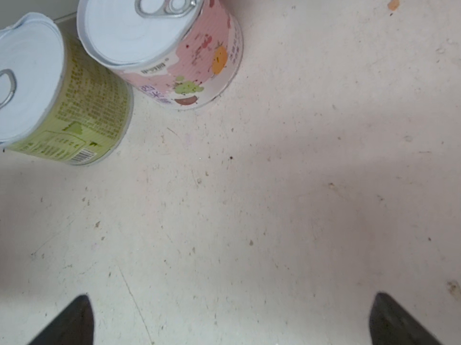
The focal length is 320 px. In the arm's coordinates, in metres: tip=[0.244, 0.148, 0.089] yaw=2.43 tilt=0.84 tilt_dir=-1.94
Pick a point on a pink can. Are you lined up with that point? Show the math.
Pink can: pixel (160, 30)
Where the gripper would land if lowered vertically: (278, 281)
Gap right in the picture ≈ -0.039 m
Gap up in the picture ≈ 0.109 m
Picture right, in the arm's axes = (cos(yaw), sin(yaw)) = (cos(2.43), sin(2.43)) = (-0.757, 0.653)
Picture up, in the arm's axes = (-sin(yaw), cos(yaw)) = (-0.653, -0.757)
Move = gap right × picture right + gap up × picture up = -0.039 × (-0.757, 0.653) + 0.109 × (-0.653, -0.757) = (-0.042, -0.108) m
Target = tip + move = (0.244, 0.148) + (-0.042, -0.108) = (0.202, 0.040) m
Length of the move = √((-0.042)² + (-0.108)²) = 0.116 m
Lined up (within 0.02 m)? 0.116 ≥ 0.02, so no
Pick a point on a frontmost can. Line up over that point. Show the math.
Frontmost can: pixel (48, 106)
Where the gripper would land if lowered vertically: (278, 281)
Gap right in the picture ≈ -0.101 m
Gap up in the picture ≈ 0.081 m
Picture right, in the arm's axes = (cos(yaw), sin(yaw)) = (cos(2.43), sin(2.43)) = (-0.757, 0.653)
Picture up, in the arm's axes = (-sin(yaw), cos(yaw)) = (-0.653, -0.757)
Move = gap right × picture right + gap up × picture up = -0.101 × (-0.757, 0.653) + 0.081 × (-0.653, -0.757) = (0.024, -0.127) m
Target = tip + move = (0.244, 0.148) + (0.024, -0.127) = (0.268, 0.021) m
Length of the move = √(0.024² + (-0.127)²) = 0.129 m
Already lined up (within 0.02 m)? 0.129 ≥ 0.02, so no
